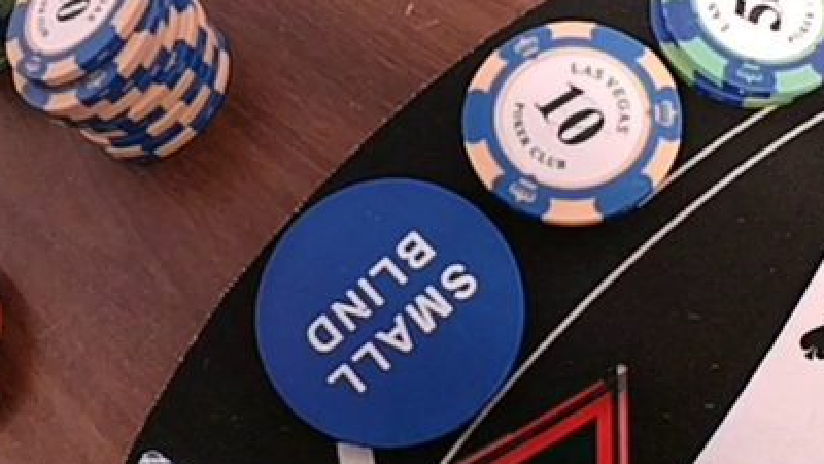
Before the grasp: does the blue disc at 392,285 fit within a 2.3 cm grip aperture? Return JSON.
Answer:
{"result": false}
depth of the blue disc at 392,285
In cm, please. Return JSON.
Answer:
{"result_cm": 12.0}
